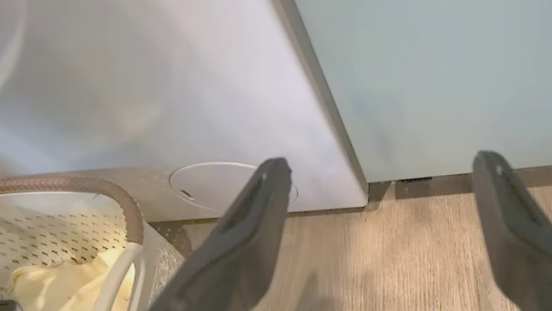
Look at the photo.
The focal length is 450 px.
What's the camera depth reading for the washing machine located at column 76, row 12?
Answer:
0.245m.
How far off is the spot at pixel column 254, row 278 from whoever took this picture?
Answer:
0.086m.
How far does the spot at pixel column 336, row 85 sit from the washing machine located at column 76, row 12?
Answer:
0.141m.
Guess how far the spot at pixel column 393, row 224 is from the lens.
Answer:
0.440m.
